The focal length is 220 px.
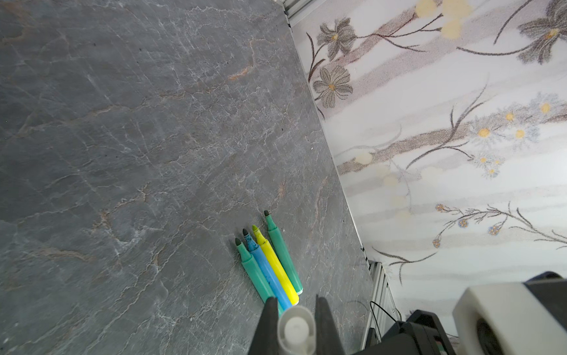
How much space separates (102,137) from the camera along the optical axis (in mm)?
181

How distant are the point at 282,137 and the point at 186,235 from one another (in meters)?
0.23

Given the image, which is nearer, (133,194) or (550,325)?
(550,325)

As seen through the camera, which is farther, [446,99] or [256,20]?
[446,99]

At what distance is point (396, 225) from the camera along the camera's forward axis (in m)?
0.61

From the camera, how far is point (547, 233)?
1.474ft

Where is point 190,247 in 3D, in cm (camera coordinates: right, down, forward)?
(-8.7, 6.2, 21.3)

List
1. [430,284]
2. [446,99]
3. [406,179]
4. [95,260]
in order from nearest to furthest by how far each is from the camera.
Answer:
[95,260] → [446,99] → [406,179] → [430,284]

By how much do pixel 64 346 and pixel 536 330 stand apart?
233 mm

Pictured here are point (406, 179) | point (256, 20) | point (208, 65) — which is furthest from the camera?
point (406, 179)

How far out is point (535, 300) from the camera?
0.07 meters

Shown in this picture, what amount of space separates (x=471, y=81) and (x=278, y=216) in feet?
1.61

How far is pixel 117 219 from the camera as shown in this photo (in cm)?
17.5

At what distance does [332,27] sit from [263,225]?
51.0 centimetres

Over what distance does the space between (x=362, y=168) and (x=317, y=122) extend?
0.20 meters

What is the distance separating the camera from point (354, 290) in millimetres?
483

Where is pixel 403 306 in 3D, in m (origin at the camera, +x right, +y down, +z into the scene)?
(0.389, 0.386, 0.672)

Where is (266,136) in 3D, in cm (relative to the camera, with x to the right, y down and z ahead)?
(-2.5, -6.0, 35.1)

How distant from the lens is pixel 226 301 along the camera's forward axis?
8.99 inches

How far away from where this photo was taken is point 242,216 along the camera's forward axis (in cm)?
27.2

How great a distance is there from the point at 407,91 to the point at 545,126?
0.27 meters

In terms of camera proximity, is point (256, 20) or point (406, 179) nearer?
point (256, 20)

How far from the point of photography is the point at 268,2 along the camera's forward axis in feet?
1.52
